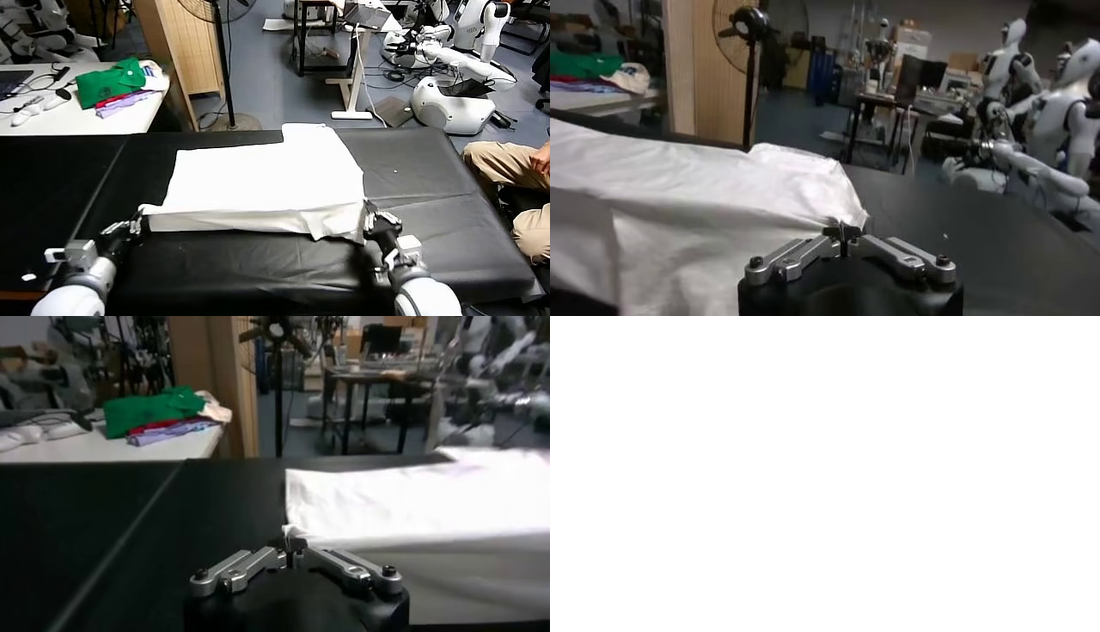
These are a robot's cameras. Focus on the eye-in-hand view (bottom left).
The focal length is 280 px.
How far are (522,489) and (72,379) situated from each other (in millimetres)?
2704

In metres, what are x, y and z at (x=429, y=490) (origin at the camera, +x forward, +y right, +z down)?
(0.470, 0.257, 0.026)

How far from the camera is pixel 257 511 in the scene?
1.428ft

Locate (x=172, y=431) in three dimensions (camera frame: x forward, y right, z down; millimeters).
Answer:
(779, -282, -120)

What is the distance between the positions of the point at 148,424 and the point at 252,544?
0.58 m

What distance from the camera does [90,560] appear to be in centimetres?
34.2

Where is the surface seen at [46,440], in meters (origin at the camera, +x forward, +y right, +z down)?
(0.767, -0.626, -0.093)

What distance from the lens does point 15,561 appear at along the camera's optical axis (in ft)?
1.12

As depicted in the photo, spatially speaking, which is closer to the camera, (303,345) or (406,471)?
(406,471)

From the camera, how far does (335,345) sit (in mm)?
3889

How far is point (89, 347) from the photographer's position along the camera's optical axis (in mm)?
3928

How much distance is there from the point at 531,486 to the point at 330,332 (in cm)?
386.2

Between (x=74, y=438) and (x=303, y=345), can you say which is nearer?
(x=74, y=438)

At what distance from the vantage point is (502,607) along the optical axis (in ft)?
0.89

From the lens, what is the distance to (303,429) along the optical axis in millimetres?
3499

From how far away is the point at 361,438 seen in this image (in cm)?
315.4

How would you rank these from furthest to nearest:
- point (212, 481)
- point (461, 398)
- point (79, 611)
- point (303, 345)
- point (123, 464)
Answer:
point (461, 398) > point (303, 345) > point (123, 464) > point (212, 481) > point (79, 611)

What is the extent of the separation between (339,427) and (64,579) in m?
3.52

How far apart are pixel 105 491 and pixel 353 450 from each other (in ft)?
8.36

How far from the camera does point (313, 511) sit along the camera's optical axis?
425 millimetres

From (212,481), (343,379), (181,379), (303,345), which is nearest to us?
(212,481)

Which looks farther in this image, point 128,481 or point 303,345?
point 303,345

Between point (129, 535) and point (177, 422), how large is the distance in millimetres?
504
